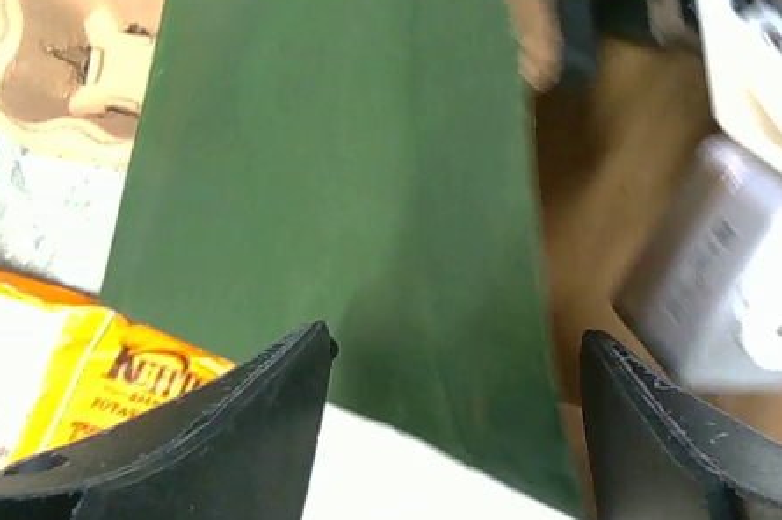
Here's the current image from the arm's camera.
Measured sideways from the fingers, the position of the brown pulp cup carrier is 205 mm to the left.
The forward offset of the brown pulp cup carrier from the gripper's fingertips along the gripper's pointing direction is 238 mm.
